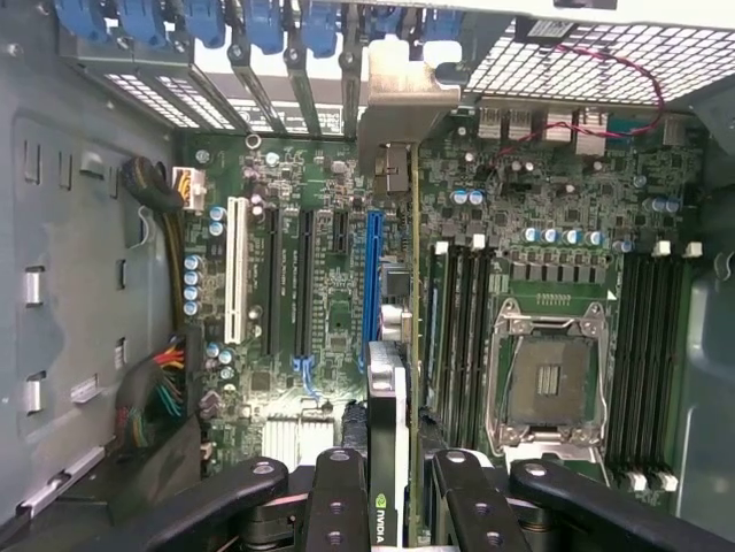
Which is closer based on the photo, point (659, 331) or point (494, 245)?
point (494, 245)

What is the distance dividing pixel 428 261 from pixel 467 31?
0.14 meters

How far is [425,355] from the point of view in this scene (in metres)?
0.28

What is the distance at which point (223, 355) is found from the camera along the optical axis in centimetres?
27.4

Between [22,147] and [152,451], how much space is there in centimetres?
13.9

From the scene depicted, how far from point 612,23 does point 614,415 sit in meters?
0.24

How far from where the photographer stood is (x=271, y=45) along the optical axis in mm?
157

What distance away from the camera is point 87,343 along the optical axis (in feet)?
0.63

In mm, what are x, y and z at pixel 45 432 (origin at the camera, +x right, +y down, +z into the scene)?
(-119, 56, 165)

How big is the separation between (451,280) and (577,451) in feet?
0.45

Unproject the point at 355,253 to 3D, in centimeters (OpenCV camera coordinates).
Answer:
(-0.7, -1.7, 27.9)

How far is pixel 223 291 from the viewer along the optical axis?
0.28 meters

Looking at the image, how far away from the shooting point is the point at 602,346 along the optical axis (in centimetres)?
28.8

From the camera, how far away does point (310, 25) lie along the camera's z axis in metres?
0.15

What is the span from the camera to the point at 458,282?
0.28m

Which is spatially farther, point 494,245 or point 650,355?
point 650,355

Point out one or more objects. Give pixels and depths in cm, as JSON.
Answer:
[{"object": "motherboard", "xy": [333, 311], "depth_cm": 28.1}, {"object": "open cpu socket", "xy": [549, 374], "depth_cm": 28.8}, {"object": "gpu", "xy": [388, 401], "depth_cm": 13.2}]

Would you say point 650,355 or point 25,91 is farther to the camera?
point 650,355
